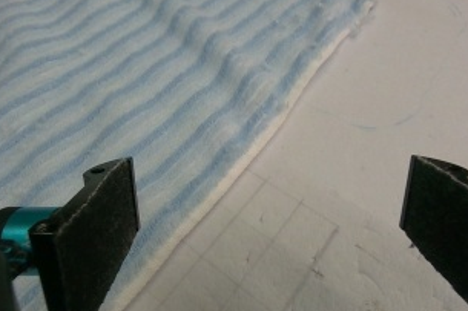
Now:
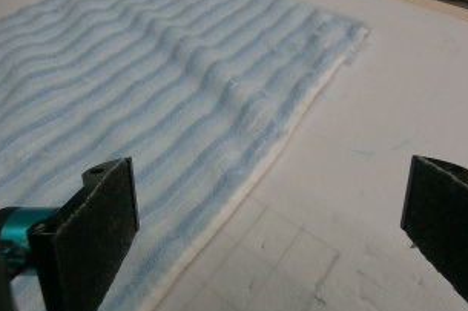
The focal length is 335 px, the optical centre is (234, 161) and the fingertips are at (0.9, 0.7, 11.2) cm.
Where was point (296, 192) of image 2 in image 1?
[296, 166]
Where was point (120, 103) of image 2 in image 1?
[117, 75]
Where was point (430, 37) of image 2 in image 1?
[438, 11]
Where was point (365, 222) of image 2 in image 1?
[365, 198]
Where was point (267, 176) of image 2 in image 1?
[266, 150]
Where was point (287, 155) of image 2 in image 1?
[287, 129]
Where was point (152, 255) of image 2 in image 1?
[149, 226]
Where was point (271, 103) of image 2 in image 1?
[272, 76]
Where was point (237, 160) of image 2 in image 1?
[235, 133]
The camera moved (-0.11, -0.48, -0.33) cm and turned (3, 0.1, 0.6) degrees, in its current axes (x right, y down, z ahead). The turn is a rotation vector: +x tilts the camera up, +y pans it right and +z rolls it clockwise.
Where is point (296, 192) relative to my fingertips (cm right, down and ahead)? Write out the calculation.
Match in image 1: (296, 166)
Lens distortion: small
Corrected for the turn = (296, 166) rotated by (-3, -0.1, -0.6) degrees = (296, 183)
Parallax in y = 183 - 192 = -9 px, too small to triangulate
Estimated depth ≈ 17.1 cm
Right of the camera = (x - centre x) · depth / focal length = (296 - 234) · 17.1 / 335 = 3.2 cm
Down from the camera = (y - centre y) · depth / focal length = (192 - 161) · 17.1 / 335 = 1.6 cm
From the fingertips = (right, down, depth) - fingertips = (3.2, 1.6, 17.1) - (0.9, 0.7, 11.2) = (2.3, 0.9, 5.9) cm
Would closing now pinch that exact spot? no
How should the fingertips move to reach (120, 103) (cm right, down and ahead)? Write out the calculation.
Match in image 1: (117, 75)
Lens distortion: small
Corrected for the turn = (117, 75) rotated by (-3, -0.1, -0.6) degrees = (117, 95)
Parallax in y = 95 - 103 = -8 px, too small to triangulate
Estimated depth ≈ 20.8 cm
Right of the camera = (x - centre x) · depth / focal length = (120 - 234) · 20.8 / 335 = -7.1 cm
Down from the camera = (y - centre y) · depth / focal length = (103 - 161) · 20.8 / 335 = -3.6 cm
From the fingertips = (right, down, depth) - fingertips = (-7.1, -3.6, 20.8) - (0.9, 0.7, 11.2) = (-8.0, -4.3, 9.6) cm
Would closing now pinch that exact spot? no
